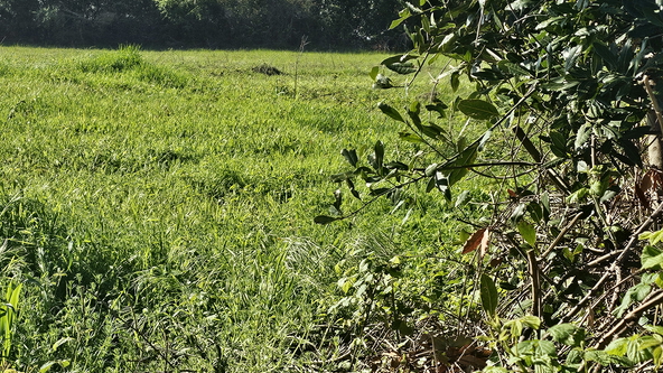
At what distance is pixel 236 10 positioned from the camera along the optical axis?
93.5ft

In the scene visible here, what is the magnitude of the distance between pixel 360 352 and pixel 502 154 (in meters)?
1.11

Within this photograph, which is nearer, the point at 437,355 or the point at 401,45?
the point at 437,355

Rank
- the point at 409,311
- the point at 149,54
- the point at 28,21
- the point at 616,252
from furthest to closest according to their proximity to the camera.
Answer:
the point at 28,21 → the point at 149,54 → the point at 409,311 → the point at 616,252

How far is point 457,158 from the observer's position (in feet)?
6.79

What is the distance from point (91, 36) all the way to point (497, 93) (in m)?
27.5

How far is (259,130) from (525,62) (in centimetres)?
622

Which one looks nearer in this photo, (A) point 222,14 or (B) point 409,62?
(B) point 409,62

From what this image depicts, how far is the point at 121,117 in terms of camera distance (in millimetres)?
8816

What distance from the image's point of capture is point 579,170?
225 cm

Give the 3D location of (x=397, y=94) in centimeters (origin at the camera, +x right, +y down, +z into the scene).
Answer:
(97, -137, 1224)

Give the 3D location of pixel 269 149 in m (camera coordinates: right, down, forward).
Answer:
(-0.59, -0.35, 7.56)

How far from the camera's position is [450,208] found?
4.47 meters

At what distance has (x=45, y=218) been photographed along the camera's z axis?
415 cm

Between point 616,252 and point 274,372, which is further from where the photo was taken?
point 274,372

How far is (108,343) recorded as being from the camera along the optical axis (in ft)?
9.28

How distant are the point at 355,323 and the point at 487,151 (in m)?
2.46

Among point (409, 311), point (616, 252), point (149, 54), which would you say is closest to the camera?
point (616, 252)

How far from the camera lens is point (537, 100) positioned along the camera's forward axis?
7.90 feet

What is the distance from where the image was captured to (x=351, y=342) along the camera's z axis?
2.96 meters

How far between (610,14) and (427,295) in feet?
3.33

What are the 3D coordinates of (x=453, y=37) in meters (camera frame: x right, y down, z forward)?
(0.32, -0.40, 2.20)

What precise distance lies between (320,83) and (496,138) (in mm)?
10077
